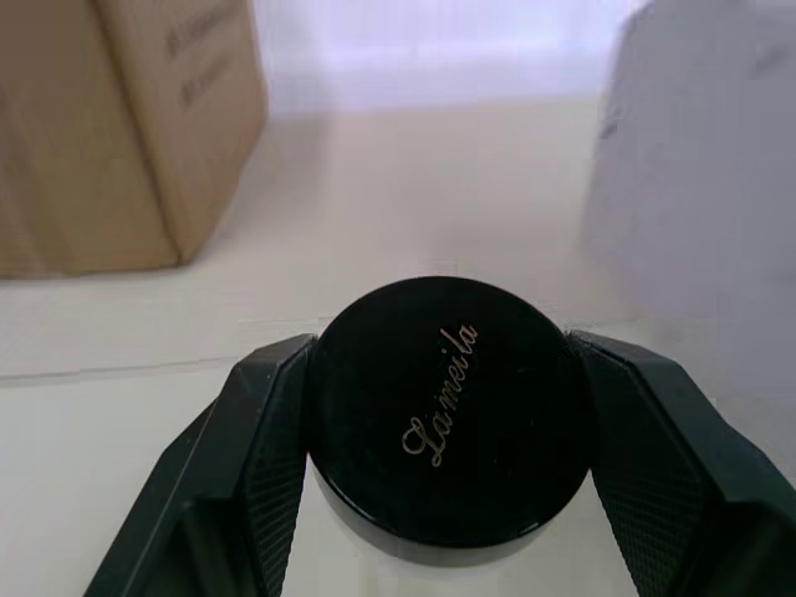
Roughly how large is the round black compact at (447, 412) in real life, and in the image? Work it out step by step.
Actual size ≈ 4.6 cm
Opposite edges: (307, 412), (591, 412)
Size in the image = 591 - 307 = 284 px
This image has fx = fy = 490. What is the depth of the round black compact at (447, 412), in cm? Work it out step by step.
Depth = focal length · actual size / size in the image = 490 · 4.6 / 284 = 7.9 cm
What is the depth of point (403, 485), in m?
0.072
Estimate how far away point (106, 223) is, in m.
0.261
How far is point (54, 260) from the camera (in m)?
0.271
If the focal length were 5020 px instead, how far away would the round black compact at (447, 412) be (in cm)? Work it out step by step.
Depth = focal length · actual size / size in the image = 5020 · 4.6 / 284 = 81.3 cm
